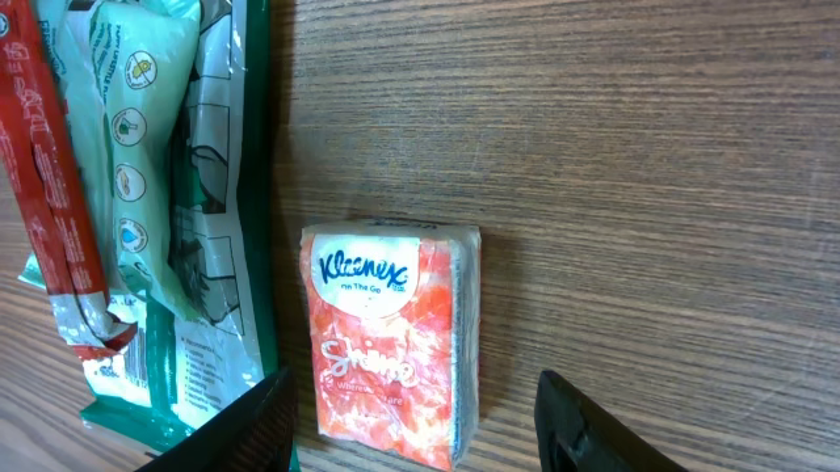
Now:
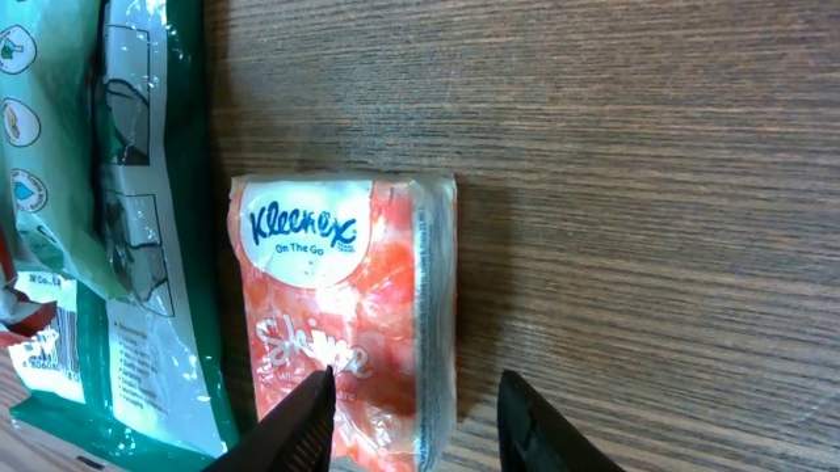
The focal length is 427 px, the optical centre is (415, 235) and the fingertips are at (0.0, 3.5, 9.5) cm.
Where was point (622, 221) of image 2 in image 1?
[609, 267]
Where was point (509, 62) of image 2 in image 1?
[522, 143]
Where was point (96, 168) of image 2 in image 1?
[172, 210]
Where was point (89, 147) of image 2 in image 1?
[169, 194]
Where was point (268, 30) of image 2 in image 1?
[325, 105]
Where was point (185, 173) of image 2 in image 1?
[250, 217]
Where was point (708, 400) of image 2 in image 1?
[674, 403]
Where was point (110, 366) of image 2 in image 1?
[177, 375]
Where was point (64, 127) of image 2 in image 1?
[159, 183]
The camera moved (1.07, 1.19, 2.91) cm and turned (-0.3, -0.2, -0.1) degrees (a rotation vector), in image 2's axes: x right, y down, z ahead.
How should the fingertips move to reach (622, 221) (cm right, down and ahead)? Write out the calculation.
Match in image 1: (609, 267)
Lens distortion: small
With the camera's turn undone = (609, 267) rotated by (0.3, 0.2, 0.1) degrees = (611, 265)
Shift in y = 265 − 221 = 44 px
Pixels from centre = 265 − 235 = 30 px
Depth = (focal length × move down − pixels from centre × move ahead) ÷ shift = (427 × 1.19 − 30 × 2.91) ÷ 44 = (508.13 − 87.3) ÷ 44 = 420.83 ÷ 44 = 9.6 cm
Right of the camera = (x − centre x) × depth ÷ focal length = (622 − 415) × 9.6 ÷ 427 = 4.7 cm
Down from the camera = (y − centre y) × depth ÷ focal length = (221 − 235) × 9.6 ÷ 427 = -0.3 cm
Offset = (right, down, depth) − fingertips = (4.7, -0.3, 9.6) − (0.0, 3.5, 9.5) = (4.7, -3.8, 0.1) cm
Between the fingers? no
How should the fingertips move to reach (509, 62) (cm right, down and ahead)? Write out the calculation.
Match in image 1: (522, 143)
Lens distortion: small
With the camera's turn undone = (522, 143) rotated by (0.3, 0.2, 0.1) degrees = (524, 141)
Shift in y = 141 − 62 = 79 px
Pixels from centre = 141 − 235 = -94 px
Depth = (focal length × move down − pixels from centre × move ahead) ÷ shift = (427 × 1.19 − (-94) × 2.91) ÷ 79 = (508.13 − (-273.54)) ÷ 79 = 781.67 ÷ 79 = 9.9 cm
Right of the camera = (x − centre x) × depth ÷ focal length = (509 − 415) × 9.9 ÷ 427 = 2.2 cm
Down from the camera = (y − centre y) × depth ÷ focal length = (62 − 235) × 9.9 ÷ 427 = -4.0 cm
Offset = (right, down, depth) − fingertips = (2.2, -4.0, 9.9) − (0.0, 3.5, 9.5) = (2.2, -7.5, 0.4) cm
Between the fingers? no
